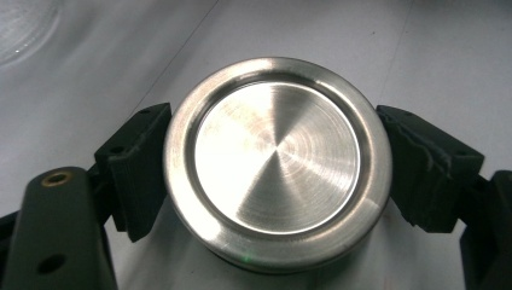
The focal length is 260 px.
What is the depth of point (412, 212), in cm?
7.8
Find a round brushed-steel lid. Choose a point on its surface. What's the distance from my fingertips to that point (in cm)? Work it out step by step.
Where the fingertips would meet: pixel (267, 133), depth ~ 10.8 cm
Round brushed-steel lid: pixel (278, 157), depth ~ 7.8 cm
Forward = object depth - fingertip depth = 7.8 - 10.8 = -3.0 cm
Right of the fingertips ~ 0.2 cm
Down from the fingertips ~ 0.8 cm
Straight-line distance = sqrt(forward**2 + right**2 + down**2) = sqrt((-3.0)**2 + 0.2**2 + 0.8**2) = 3.1 cm
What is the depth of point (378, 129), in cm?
8.0
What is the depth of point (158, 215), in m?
0.090
